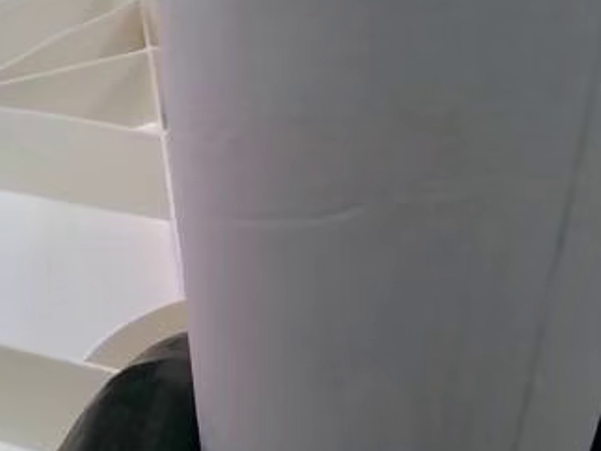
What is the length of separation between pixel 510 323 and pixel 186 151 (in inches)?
1.05

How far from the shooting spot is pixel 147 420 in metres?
0.066

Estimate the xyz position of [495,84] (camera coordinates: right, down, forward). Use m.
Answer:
(0.013, -0.009, 0.050)

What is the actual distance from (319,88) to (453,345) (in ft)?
0.065

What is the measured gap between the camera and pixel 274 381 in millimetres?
55

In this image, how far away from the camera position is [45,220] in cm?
26.8

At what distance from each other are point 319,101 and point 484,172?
0.012 meters

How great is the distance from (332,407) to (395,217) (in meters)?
0.015

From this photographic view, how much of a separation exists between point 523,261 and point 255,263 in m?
0.019

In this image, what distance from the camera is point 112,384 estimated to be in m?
0.072

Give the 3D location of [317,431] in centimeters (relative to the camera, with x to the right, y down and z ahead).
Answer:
(0.1, 1.5, 5.5)

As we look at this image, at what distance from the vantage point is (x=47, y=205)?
10.93 inches

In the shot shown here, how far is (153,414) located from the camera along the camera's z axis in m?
0.066

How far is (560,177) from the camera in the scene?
2.02 inches

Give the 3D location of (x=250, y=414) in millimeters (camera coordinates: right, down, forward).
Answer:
(-4, 15, 57)

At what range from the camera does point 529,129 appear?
0.165 feet

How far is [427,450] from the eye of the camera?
0.178 ft
